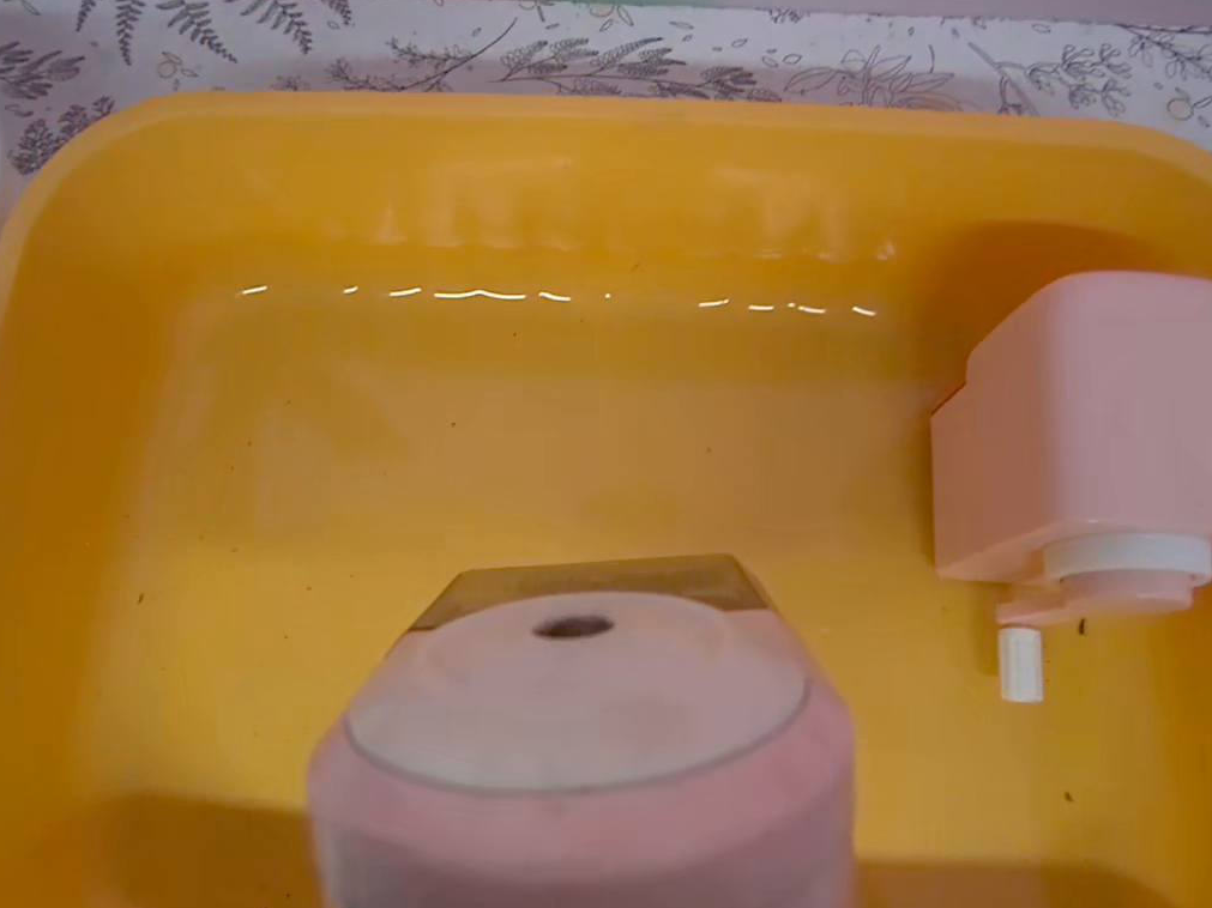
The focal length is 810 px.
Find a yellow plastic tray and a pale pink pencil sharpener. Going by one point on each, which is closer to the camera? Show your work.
Yellow plastic tray: at (372, 345), depth ≈ 28.9 cm
Pale pink pencil sharpener: at (1107, 419), depth ≈ 19.2 cm
Compare the depths: 19.2 < 28.9
Closer: pale pink pencil sharpener
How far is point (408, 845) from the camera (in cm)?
7.5
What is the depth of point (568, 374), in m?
0.284
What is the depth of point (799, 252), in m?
0.267
